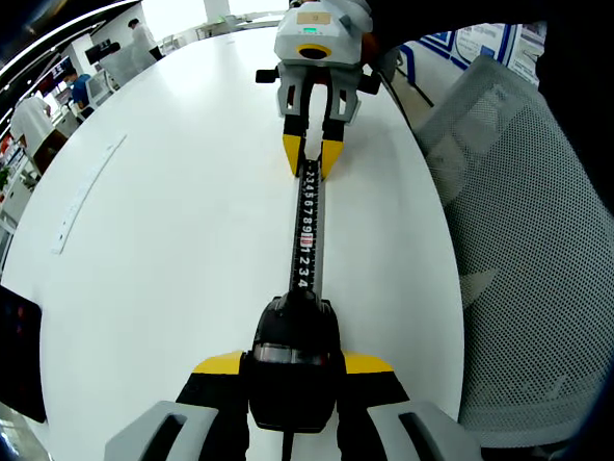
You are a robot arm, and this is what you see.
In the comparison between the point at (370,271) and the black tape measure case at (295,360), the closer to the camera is the black tape measure case at (295,360).
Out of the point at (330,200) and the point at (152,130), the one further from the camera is the point at (152,130).
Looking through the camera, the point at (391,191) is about 23.9 centimeters away.
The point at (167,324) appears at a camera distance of 16.6 centimeters.
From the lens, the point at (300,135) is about 22.3 centimeters away.
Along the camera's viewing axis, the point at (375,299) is 18.1 centimeters out.
